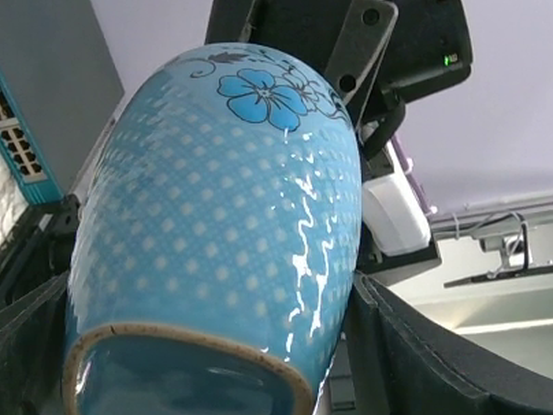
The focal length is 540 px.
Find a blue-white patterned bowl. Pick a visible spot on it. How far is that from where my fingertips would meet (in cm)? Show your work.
Where the fingertips would meet: pixel (215, 288), depth ≈ 14.9 cm
Blue-white patterned bowl: pixel (215, 251), depth ≈ 10.6 cm
Forward = object depth - fingertip depth = 10.6 - 14.9 = -4.3 cm
Right of the fingertips ≈ 0.2 cm
Down from the fingertips ≈ -1.3 cm
Total distance = √(forward² + right² + down²) = √((-4.3)² + 0.2² + (-1.3)²) = 4.5 cm
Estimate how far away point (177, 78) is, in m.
0.143
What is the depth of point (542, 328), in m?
2.906
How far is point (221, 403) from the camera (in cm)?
11.3
